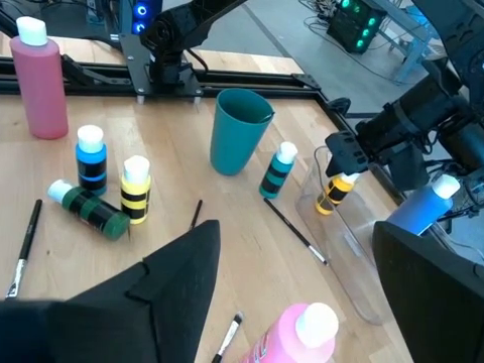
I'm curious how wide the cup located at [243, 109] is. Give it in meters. Somewhere near 0.070 meters.
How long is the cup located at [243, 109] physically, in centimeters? It's 13.2 centimeters long.
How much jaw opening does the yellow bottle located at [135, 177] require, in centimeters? Maybe 3.2 centimeters.
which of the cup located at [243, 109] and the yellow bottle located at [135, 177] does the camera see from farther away My answer is the cup.
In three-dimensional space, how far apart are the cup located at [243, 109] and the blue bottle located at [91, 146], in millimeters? Estimated: 226 millimeters.
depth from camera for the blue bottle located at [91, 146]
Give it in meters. The blue bottle located at [91, 146] sits about 0.382 meters away.
